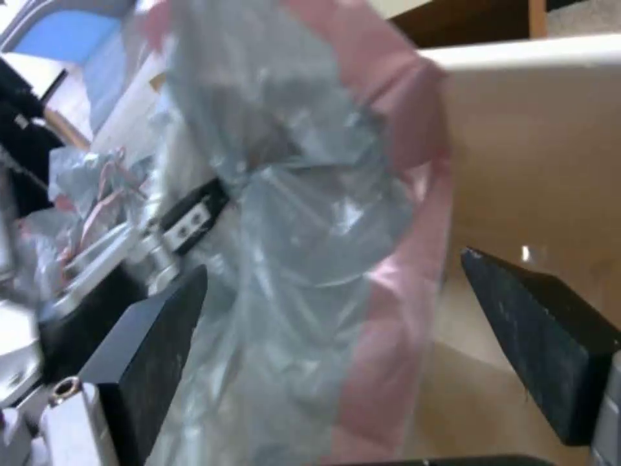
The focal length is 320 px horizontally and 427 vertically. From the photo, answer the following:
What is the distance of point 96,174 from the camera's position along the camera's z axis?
0.967m

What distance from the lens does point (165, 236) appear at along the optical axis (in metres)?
0.173

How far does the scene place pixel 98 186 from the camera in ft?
3.140

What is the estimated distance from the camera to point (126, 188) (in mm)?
965

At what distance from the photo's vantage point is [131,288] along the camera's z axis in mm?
163

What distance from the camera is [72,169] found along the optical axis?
0.977 metres
